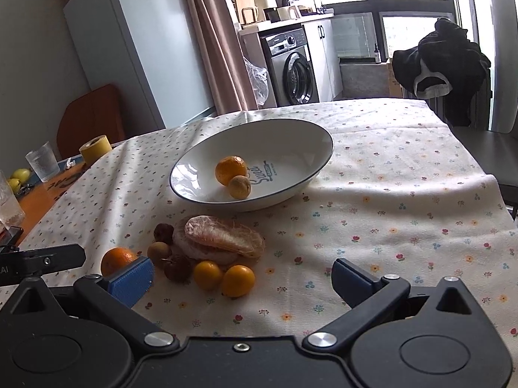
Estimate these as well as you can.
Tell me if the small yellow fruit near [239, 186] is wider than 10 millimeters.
Yep.
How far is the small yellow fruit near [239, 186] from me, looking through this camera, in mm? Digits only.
309
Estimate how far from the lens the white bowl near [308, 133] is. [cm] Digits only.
36.2
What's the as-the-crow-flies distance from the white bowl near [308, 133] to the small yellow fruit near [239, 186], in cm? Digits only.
12.9
